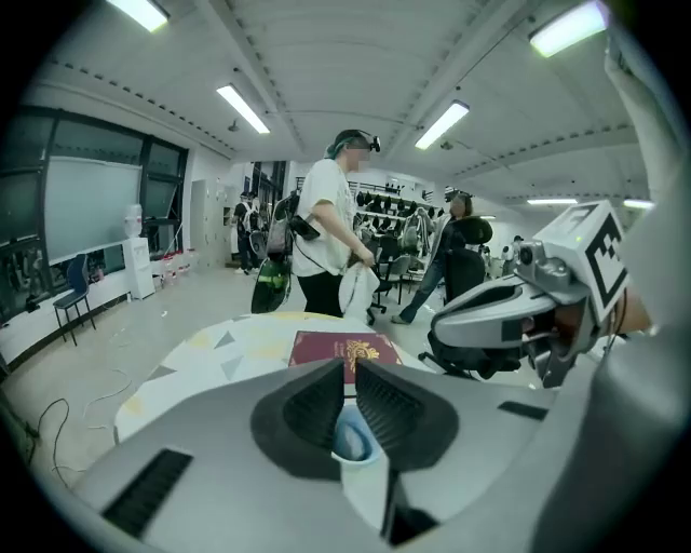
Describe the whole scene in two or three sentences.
A wide fisheye view shows a large indoor room with white walls, dark-framed windows and a pale ceiling. Several people are standing around, including one in a white T-shirt wearing headgear, with racks of hanging items behind them. In the foreground, gripper jaws reach over a patterned surface holding a dark red item with a gold design, and another gripper device with a black-and-white marker is on the right.
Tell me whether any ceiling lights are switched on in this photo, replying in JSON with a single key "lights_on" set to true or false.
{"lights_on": true}
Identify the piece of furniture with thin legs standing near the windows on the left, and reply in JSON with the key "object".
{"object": "chair"}
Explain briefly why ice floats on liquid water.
Ice floats because water expands as it freezes, making ice less dense than liquid water.
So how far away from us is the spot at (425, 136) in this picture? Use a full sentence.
The picture puts the spot at (425, 136) at a depth of 1.70 m.
